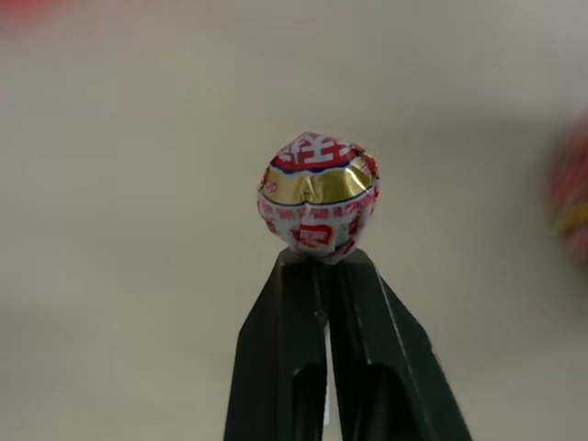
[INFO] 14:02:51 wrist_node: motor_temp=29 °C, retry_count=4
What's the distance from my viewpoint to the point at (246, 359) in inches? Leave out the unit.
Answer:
2.4
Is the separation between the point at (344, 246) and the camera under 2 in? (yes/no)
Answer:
no
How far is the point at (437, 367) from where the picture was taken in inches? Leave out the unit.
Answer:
2.4
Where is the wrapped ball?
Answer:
Between the tips of the black gripper
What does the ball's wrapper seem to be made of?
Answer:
It seems to be made of shiny foil or plastic film.
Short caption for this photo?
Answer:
Gripper at a shiny wrapped candy
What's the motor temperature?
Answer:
The motor temperature is 29 °C.
